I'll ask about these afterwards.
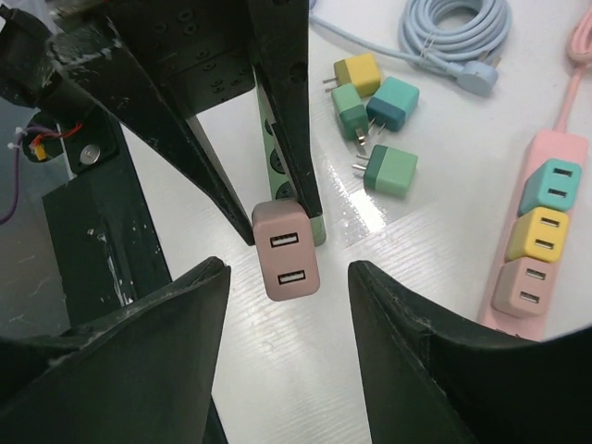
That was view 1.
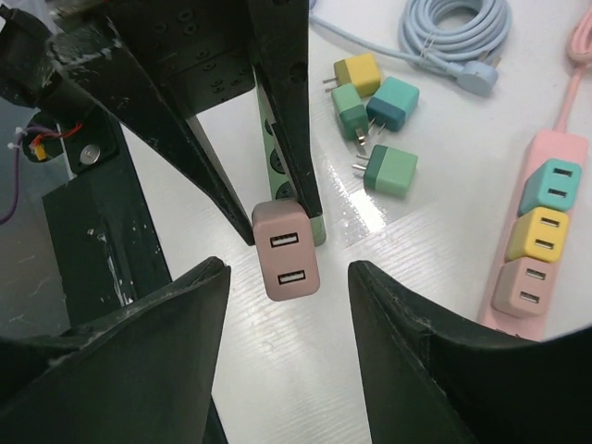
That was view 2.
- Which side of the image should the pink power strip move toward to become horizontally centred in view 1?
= left
